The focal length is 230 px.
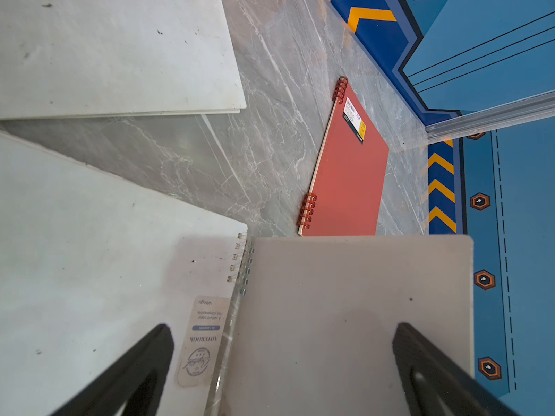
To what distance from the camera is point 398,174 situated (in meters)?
0.511

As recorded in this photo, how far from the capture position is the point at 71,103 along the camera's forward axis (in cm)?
15.1

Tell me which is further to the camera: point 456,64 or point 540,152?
point 540,152

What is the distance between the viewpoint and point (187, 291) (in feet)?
0.643

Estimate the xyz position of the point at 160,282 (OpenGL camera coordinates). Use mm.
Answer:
(-90, -54, -184)

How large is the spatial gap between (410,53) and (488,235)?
0.479 metres

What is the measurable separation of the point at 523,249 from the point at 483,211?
0.114 metres

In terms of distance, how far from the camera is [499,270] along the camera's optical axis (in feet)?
1.864

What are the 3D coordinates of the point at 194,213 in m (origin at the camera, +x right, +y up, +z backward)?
(-0.071, -0.005, -0.202)

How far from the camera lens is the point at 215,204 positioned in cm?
21.9

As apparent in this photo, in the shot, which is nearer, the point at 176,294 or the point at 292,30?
the point at 176,294

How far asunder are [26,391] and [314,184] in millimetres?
287

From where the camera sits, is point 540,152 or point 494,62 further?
point 540,152

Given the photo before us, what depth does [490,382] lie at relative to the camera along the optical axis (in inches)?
21.48

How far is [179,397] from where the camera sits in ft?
0.612

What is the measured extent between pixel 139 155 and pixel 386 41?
0.516 metres

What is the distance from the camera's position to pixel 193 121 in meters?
0.210
